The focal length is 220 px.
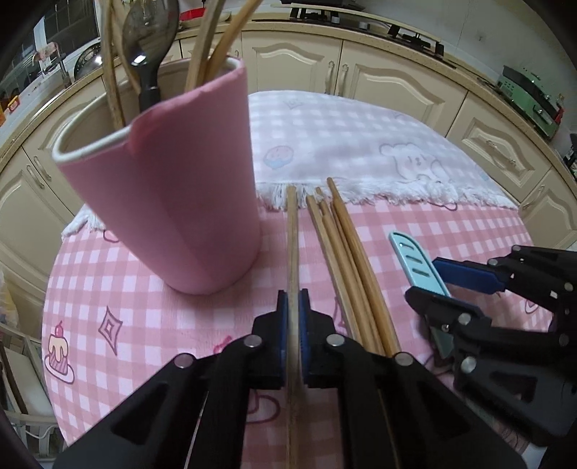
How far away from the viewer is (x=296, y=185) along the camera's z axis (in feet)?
0.547

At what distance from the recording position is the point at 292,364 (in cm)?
10.3

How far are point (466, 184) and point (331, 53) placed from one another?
624mm

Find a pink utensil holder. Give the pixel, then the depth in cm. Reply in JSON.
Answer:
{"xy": [173, 202], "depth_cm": 5.9}

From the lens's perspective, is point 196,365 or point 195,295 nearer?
point 196,365

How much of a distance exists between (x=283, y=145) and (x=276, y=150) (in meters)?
0.010

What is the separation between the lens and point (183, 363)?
0.063 m

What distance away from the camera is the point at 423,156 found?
20.4cm

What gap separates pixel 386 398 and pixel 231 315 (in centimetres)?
9.3

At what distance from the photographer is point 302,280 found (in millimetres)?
134

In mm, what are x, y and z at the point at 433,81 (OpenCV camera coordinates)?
(414, -463, 415)

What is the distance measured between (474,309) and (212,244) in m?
0.131

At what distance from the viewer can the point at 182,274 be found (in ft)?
0.320

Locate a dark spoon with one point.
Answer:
(150, 40)

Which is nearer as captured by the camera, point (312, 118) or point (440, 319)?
point (440, 319)

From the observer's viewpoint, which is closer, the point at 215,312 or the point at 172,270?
the point at 172,270

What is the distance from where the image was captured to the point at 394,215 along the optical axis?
6.38 inches

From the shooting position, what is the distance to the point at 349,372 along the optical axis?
0.062 metres

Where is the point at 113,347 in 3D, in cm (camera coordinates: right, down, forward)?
(-11.9, 7.1, 10.0)
